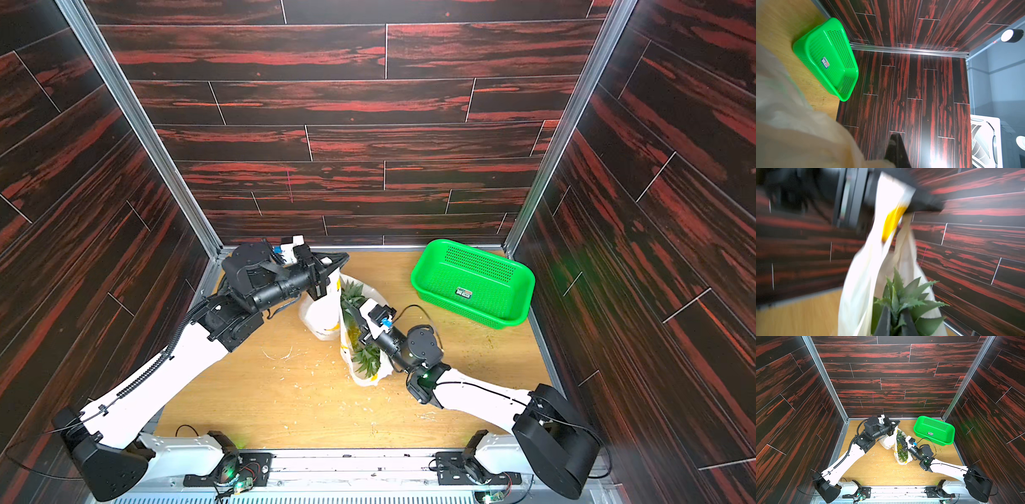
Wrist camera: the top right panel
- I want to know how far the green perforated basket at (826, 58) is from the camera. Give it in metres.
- I'd say 0.504 metres.
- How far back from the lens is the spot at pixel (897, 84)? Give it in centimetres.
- Depth: 73.0 centimetres.
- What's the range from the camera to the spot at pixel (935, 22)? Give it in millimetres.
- It's 501 millimetres away.
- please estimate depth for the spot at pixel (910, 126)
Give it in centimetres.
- About 67.4 centimetres.
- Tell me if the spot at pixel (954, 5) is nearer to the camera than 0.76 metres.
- yep
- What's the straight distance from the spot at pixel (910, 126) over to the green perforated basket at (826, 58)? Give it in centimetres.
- roughly 65.3 centimetres
